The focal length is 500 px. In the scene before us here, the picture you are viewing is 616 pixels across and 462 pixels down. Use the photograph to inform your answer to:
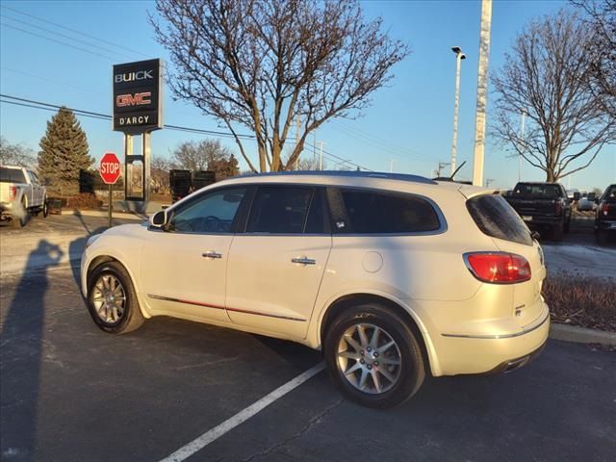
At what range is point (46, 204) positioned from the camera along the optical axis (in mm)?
21344

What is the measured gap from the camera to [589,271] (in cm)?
959

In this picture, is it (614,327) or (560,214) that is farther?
(560,214)

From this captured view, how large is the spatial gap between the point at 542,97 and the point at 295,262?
64.2ft

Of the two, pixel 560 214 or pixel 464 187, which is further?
pixel 560 214

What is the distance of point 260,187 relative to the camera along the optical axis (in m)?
4.57

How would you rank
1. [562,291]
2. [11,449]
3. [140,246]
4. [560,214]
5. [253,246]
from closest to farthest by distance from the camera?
[11,449] < [253,246] < [140,246] < [562,291] < [560,214]

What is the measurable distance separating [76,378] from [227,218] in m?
1.87

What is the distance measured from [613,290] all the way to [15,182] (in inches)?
717

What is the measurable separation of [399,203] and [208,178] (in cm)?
3195

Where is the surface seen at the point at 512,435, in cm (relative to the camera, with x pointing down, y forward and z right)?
(140, 343, 140)

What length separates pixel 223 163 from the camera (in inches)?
2687

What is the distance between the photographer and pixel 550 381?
4.43 m

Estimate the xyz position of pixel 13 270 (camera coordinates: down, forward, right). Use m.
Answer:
(0.72, 8.98, -5.29)

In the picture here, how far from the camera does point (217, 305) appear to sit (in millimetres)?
4531

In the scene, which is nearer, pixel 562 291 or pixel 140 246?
pixel 140 246

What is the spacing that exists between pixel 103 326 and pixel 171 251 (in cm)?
135

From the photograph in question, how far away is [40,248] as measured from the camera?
11891 millimetres

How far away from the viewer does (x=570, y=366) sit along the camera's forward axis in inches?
190

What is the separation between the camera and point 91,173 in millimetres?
45625

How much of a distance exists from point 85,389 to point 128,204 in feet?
81.8

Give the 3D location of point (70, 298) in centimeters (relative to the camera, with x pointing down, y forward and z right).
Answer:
(96, 704, -334)

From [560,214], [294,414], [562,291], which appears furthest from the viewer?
[560,214]
